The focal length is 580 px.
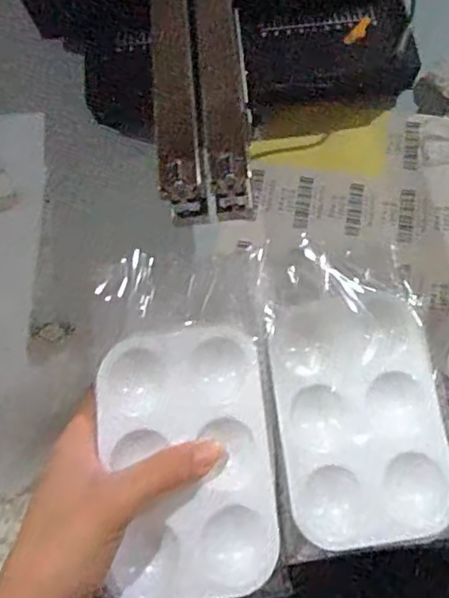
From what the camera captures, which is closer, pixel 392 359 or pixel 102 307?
pixel 392 359

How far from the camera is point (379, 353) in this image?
33.5cm

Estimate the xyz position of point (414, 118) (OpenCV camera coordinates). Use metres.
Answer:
(0.157, -0.148, 0.449)

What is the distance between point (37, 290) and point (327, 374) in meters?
0.228

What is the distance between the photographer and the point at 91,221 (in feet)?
1.488

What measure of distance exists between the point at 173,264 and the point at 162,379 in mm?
117

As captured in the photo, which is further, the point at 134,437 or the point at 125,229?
the point at 125,229

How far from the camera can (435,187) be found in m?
0.434

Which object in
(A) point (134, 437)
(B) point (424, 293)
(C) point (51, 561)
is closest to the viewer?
(C) point (51, 561)

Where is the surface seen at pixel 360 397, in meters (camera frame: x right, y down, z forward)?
(0.076, 0.051, 0.332)

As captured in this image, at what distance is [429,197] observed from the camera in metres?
0.433

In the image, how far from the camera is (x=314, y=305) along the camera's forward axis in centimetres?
35.6

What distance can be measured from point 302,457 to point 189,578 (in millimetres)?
77

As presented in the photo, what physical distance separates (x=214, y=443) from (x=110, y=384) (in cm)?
6.4

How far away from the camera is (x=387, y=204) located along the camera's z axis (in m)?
0.439

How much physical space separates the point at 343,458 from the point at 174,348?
0.350ft

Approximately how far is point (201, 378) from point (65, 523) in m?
0.088

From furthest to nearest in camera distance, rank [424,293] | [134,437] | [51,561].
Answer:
[424,293] > [134,437] > [51,561]

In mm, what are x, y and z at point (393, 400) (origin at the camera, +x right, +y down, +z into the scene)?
(93, 52, 328)

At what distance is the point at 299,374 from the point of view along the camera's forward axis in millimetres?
342

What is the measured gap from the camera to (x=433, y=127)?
0.444 meters

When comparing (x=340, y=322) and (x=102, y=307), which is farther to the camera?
(x=102, y=307)

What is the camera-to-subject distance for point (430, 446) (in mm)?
322
